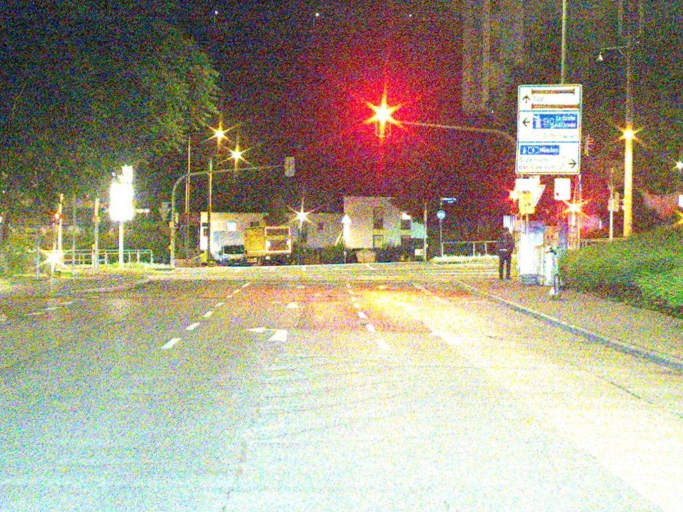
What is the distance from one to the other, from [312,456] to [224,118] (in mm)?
49105

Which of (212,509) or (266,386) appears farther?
(266,386)

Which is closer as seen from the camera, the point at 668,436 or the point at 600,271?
the point at 668,436

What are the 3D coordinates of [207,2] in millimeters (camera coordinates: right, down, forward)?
(-3748, -7044, 62459)

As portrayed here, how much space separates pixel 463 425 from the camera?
1793 centimetres

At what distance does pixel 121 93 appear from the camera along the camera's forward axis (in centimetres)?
5947

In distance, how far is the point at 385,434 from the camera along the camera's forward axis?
1694 cm

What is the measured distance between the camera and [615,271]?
5831 centimetres

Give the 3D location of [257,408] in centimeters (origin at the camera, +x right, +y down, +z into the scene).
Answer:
(-72, 131, 1928)

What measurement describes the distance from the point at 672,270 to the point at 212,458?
39.4 metres

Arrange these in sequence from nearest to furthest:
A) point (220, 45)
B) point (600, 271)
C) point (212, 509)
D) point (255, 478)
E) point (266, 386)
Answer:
point (212, 509)
point (255, 478)
point (266, 386)
point (600, 271)
point (220, 45)

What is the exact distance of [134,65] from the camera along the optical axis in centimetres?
6054

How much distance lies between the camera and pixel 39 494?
12.9 meters

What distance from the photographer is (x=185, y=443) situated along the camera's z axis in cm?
1610

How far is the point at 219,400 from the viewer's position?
20147mm

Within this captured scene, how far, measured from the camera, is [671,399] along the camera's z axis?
21461 millimetres

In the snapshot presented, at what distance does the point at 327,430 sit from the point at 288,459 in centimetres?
213

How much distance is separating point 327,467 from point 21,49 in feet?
144

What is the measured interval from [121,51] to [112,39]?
2.60ft

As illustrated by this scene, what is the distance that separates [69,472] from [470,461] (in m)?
2.87

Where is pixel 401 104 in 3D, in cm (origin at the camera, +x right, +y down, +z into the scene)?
(212, -539, 7943)

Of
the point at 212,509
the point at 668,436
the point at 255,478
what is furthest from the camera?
the point at 668,436

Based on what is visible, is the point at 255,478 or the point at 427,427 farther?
the point at 427,427
